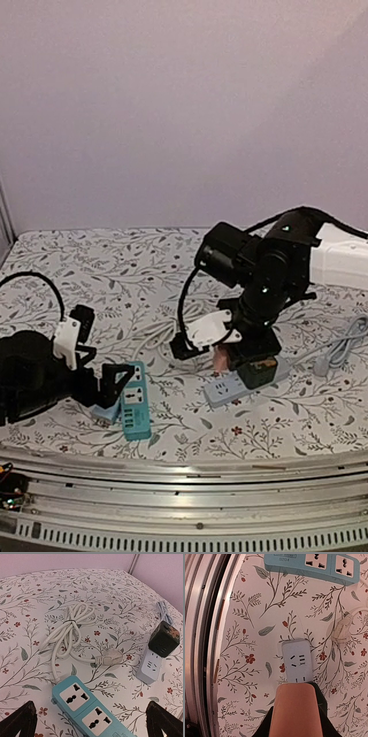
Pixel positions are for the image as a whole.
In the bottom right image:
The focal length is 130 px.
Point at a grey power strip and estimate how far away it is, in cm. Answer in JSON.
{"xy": [297, 661], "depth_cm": 20.3}
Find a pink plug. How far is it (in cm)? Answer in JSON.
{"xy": [342, 630], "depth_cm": 19.8}
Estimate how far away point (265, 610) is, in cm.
20.4
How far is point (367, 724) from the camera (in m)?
0.32
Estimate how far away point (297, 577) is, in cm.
19.9
